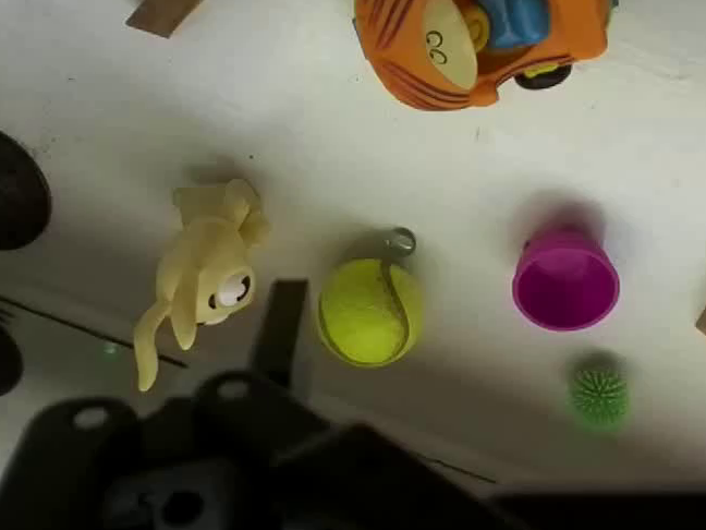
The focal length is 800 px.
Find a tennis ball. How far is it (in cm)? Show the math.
Pixel: (368, 311)
Endpoints: (369, 257), (369, 368)
Size in pixels = 368 − 257 = 111 px
Actual size ≈ 6.4 cm
Depth = focal length × actual size ÷ size in pixels = 800 × 6.4 ÷ 111 = 46.1 cm
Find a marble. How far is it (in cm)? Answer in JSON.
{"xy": [399, 242], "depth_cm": 49.1}
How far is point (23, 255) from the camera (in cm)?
53.8
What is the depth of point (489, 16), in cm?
36.1
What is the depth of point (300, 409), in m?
0.112
